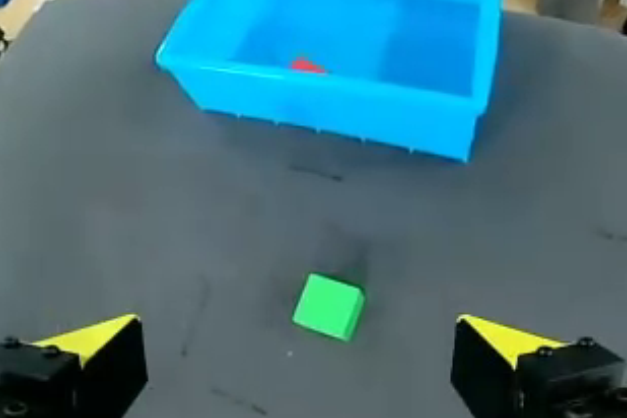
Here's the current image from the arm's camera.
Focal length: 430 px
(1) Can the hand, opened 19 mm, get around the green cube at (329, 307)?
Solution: No
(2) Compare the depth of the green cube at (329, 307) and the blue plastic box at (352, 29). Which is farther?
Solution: blue plastic box
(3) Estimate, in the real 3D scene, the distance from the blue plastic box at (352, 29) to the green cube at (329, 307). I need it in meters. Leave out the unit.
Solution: 0.228
